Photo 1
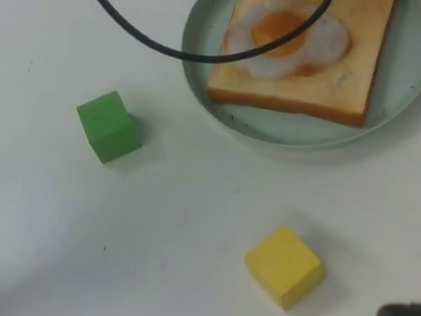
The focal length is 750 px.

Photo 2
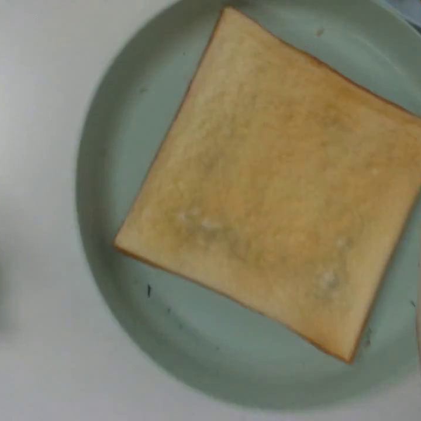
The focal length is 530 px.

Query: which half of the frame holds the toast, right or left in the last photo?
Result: right
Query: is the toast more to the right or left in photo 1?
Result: right
